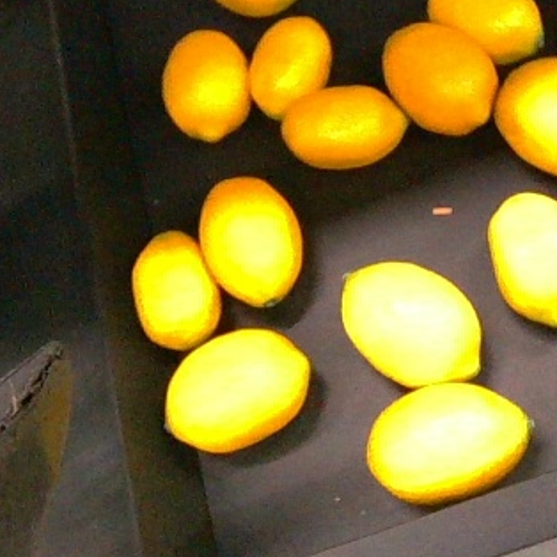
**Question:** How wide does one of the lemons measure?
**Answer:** about 8 centimeters

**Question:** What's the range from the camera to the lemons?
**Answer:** about 39 centimeters

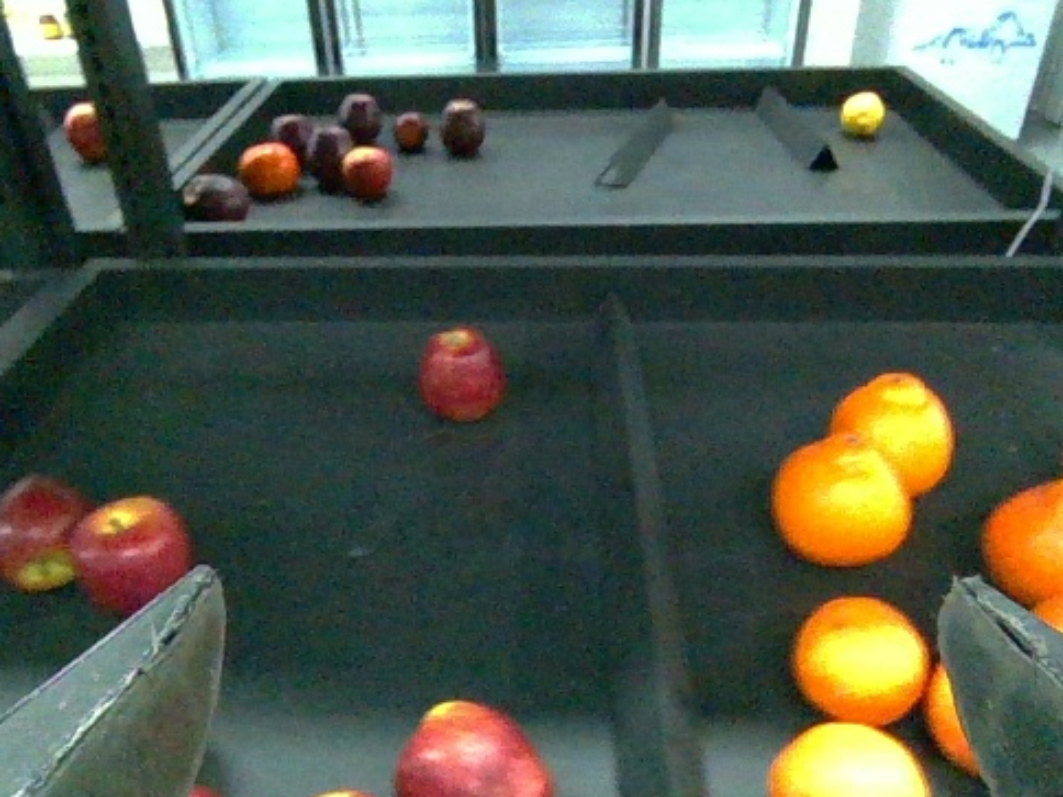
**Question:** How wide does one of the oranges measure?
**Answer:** about 9 centimeters

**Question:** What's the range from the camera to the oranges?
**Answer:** about 61 centimeters

